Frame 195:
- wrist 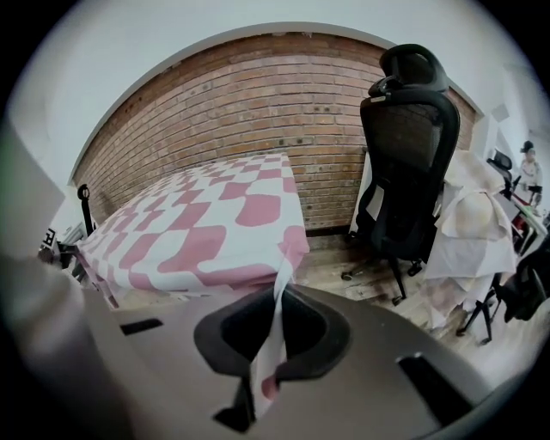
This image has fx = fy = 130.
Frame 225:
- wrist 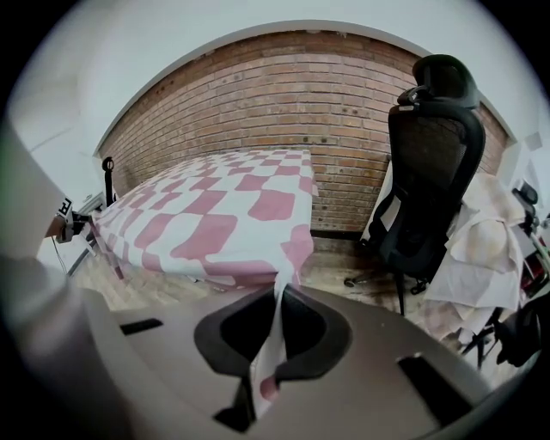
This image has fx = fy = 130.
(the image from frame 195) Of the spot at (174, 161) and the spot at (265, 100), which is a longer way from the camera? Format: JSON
{"value": "spot at (174, 161)"}

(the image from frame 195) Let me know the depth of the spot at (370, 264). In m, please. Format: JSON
{"value_m": 0.871}

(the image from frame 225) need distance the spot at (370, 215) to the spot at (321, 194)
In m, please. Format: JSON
{"value_m": 0.464}

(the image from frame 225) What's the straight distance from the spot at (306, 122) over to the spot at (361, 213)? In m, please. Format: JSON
{"value_m": 0.778}

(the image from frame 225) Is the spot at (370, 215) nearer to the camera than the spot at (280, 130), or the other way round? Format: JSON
{"value": "spot at (280, 130)"}

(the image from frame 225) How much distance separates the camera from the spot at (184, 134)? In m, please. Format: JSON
{"value_m": 0.792}

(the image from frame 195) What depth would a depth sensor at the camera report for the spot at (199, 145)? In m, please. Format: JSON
{"value_m": 0.715}

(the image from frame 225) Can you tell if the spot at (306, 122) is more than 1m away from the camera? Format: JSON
{"value": false}

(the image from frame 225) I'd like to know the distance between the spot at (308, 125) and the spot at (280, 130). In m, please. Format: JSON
{"value_m": 0.173}

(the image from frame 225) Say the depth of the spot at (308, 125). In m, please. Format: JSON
{"value_m": 0.651}

